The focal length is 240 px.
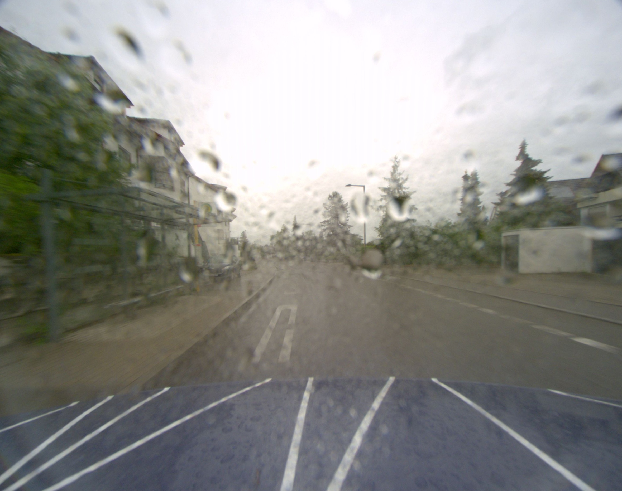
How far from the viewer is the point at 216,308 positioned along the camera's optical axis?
6909mm

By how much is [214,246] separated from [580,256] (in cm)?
3248

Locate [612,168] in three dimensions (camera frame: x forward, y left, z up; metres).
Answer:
(22.11, -27.38, 6.98)

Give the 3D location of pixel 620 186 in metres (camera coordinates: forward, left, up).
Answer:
(23.57, -30.10, 5.65)

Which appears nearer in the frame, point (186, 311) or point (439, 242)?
point (186, 311)

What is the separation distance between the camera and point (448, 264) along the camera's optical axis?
68.0ft

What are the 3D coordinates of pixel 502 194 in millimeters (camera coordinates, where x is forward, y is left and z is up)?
(26834, -21169, 5549)

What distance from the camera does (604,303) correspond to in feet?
19.9

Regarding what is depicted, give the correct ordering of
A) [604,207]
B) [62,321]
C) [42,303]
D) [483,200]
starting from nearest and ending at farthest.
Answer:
1. [42,303]
2. [62,321]
3. [604,207]
4. [483,200]

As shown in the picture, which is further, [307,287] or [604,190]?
[604,190]

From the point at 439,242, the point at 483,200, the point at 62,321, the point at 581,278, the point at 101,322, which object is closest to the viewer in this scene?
the point at 62,321

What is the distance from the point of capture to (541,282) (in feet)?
34.9

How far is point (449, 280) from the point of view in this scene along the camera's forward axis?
1159 centimetres

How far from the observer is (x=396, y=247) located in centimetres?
2262

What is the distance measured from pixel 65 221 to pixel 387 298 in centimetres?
875

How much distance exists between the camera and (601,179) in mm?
24241

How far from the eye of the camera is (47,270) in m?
4.28

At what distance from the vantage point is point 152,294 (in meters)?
6.46

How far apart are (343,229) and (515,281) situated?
3766 cm

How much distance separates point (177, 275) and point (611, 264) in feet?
61.5

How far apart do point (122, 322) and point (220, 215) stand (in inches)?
1332

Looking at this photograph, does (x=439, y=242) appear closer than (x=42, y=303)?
No

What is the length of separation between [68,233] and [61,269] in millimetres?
1339
